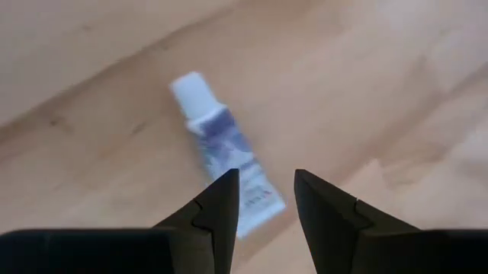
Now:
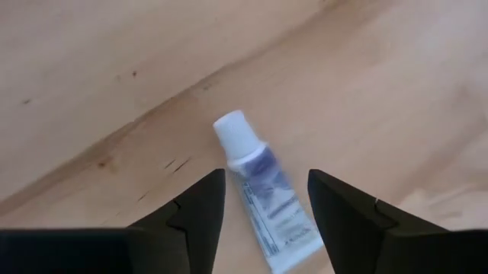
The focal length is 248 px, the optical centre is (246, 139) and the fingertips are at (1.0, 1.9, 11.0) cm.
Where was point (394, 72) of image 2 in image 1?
[354, 44]
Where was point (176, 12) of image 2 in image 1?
out of view
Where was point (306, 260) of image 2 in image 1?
[268, 222]
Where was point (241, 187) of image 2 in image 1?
[198, 148]
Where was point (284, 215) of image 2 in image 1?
[244, 177]
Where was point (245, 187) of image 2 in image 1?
[203, 148]
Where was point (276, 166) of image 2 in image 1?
[234, 128]
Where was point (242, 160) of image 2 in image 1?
[198, 120]
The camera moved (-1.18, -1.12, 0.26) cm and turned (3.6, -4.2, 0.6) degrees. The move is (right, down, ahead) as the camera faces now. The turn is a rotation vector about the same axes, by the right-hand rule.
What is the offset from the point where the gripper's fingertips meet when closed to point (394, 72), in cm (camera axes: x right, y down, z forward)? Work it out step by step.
In image 1: (354, 44)
Lens distortion: small
Corrected for the turn = (354, 44) rotated by (-3.6, 4.2, -0.6) degrees = (373, 57)
Shift in x = 373 - 394 = -21 px
Pixels from centre = 373 - 246 = 127 px
Depth = (focal length * move right - pixels from centre * move ahead) / shift = (248 * (-1.18) - 127 * 0.26) / (-21) = (-292.64 - 33.02) / (-21) = -325.66 / (-21) = 15.5 cm
Right of the camera ~ 9.4 cm
Down from the camera ~ -4.2 cm
From the fingertips = (right, down, depth) - fingertips = (9.4, -4.2, 15.5) - (1.0, 1.9, 11.0) = (8.4, -6.1, 4.5) cm
Between the fingers? no
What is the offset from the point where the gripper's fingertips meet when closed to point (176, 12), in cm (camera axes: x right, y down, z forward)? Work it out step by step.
In image 1: out of view, so can't triangulate
Estimated depth ~ 11.7 cm
Right of the camera = (x - centre x) * depth / focal length = (176 - 246) * 11.7 / 248 = -3.3 cm
Down from the camera = (y - centre y) * depth / focal length = (12 - 139) * 11.7 / 248 = -6.0 cm
From the fingertips = (right, down, depth) - fingertips = (-3.3, -6.0, 11.7) - (1.0, 1.9, 11.0) = (-4.3, -7.9, 0.7) cm
Between the fingers? no
